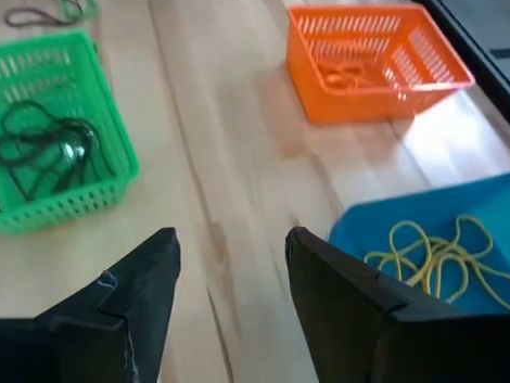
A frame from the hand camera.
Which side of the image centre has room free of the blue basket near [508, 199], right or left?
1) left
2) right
1

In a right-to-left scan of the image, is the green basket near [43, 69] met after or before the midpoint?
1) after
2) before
1

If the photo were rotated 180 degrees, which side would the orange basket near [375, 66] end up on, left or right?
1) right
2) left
2

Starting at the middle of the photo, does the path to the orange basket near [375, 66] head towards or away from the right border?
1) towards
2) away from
1

